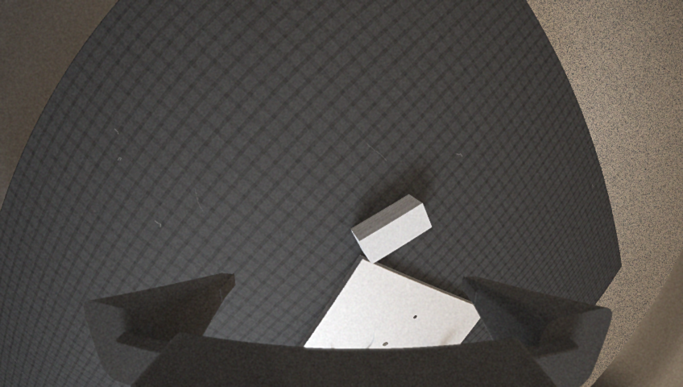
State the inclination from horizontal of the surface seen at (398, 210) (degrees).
Approx. 90 deg

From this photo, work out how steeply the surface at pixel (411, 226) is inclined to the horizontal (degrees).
Approx. 0 deg

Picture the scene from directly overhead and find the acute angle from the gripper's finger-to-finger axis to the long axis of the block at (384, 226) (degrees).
Approx. 27 deg

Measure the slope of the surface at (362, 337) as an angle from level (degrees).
Approx. 0 deg

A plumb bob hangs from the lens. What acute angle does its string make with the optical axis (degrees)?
Approx. 22 deg

